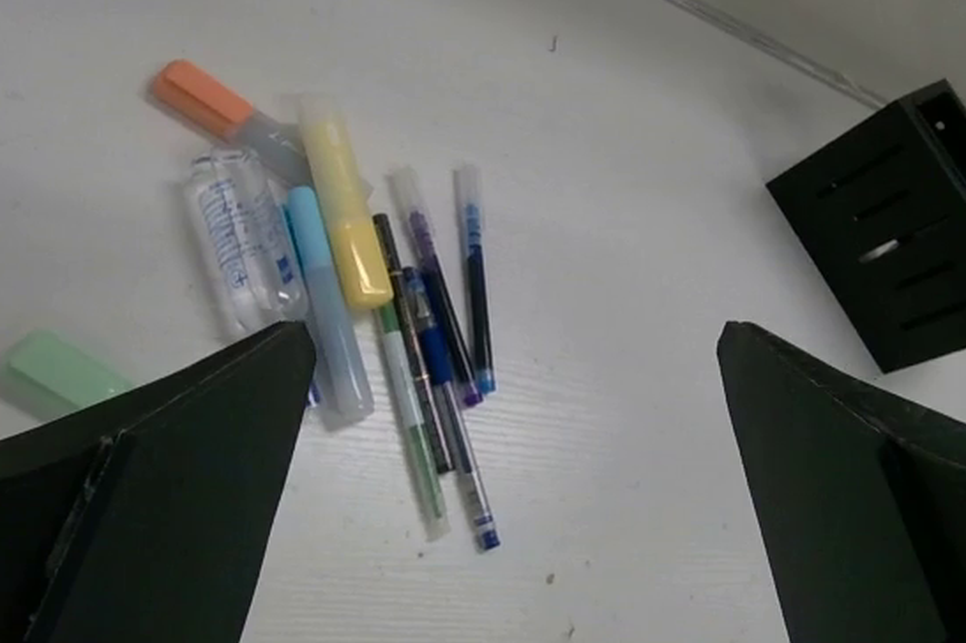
Prompt: how much distance between gripper fingers and the green highlighter at (46, 363)
Response: About 22.0 cm.

Prompt: How far is the fingertip position from the green pen at (399, 375)?
Response: About 20.8 cm.

Prompt: remaining TCP advance to the light blue tube at (348, 394)?
Response: About 7.1 cm.

Prompt: Tell me how much farther the gripper must advance to line up with the orange highlighter at (184, 85).
Response: About 20.0 cm.

Prompt: Which way should the end effector shift to line up with the light blue tube at (348, 394), left or right?
Response: Left.

Prompt: Is the orange highlighter at (184, 85) to the gripper's left or to its right?
Response: Left.

